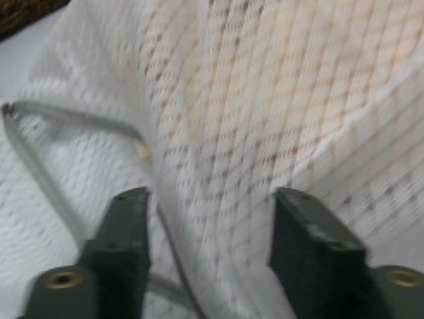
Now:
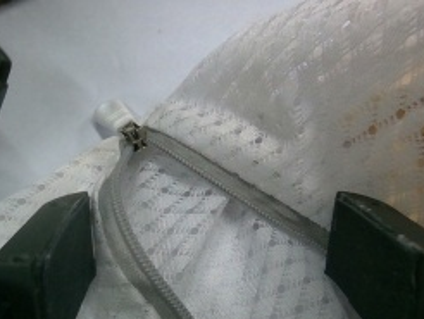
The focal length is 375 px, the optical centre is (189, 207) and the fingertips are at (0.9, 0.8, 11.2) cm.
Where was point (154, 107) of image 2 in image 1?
[17, 92]
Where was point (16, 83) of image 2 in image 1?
out of view
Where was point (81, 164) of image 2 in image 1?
out of view
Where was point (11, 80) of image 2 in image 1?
out of view
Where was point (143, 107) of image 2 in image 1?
[12, 94]
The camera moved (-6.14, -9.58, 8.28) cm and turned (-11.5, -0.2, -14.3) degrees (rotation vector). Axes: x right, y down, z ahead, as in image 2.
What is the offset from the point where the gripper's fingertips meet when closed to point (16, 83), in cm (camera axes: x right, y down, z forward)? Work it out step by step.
Match in image 1: out of view, so can't triangulate
Depth ≈ 13.7 cm
Right of the camera = (x − centre x) × depth / focal length = (16 − 189) × 13.7 / 375 = -6.3 cm
Down from the camera = (y − centre y) × depth / focal length = (83 − 207) × 13.7 / 375 = -4.5 cm
From the fingertips = (right, down, depth) − fingertips = (-6.3, -4.5, 13.7) − (0.9, 0.8, 11.2) = (-7.2, -5.3, 2.5) cm
Would the fingertips close on that exact spot? no
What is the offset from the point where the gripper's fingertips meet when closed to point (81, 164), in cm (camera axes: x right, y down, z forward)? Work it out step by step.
Match in image 1: out of view, so can't triangulate
Depth ≈ 10.6 cm
Right of the camera = (x − centre x) × depth / focal length = (81 − 189) × 10.6 / 375 = -3.1 cm
Down from the camera = (y − centre y) × depth / focal length = (164 − 207) × 10.6 / 375 = -1.2 cm
From the fingertips = (right, down, depth) − fingertips = (-3.1, -1.2, 10.6) − (0.9, 0.8, 11.2) = (-4.0, -2.0, -0.6) cm
Would the fingertips close on that exact spot? no
